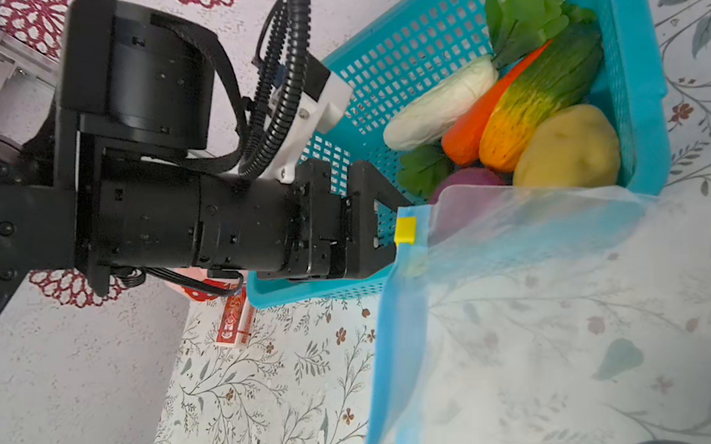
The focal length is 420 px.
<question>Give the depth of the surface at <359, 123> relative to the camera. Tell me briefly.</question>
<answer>520 mm from the camera.</answer>
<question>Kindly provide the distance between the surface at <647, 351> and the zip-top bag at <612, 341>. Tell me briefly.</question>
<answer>About 19 mm.</answer>
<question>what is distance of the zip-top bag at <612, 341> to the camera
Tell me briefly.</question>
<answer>I'd estimate 263 mm.</answer>
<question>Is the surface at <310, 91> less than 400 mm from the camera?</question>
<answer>Yes</answer>
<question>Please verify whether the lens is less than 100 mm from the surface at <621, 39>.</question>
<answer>No</answer>
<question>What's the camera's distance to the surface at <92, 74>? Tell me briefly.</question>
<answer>197 mm from the camera.</answer>
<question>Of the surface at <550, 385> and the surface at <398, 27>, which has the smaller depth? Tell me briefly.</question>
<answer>Closer: the surface at <550, 385></answer>
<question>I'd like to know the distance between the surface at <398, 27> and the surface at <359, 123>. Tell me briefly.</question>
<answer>My estimate is 127 mm.</answer>
